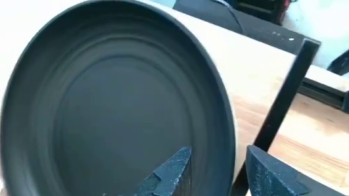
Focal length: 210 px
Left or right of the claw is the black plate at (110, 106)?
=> Measured against the claw, the black plate at (110, 106) lies left.
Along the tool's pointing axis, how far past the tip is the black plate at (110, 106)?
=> Counting only the direction the gripper points, the black plate at (110, 106) is ahead of the jaw tips by 0.080 metres.
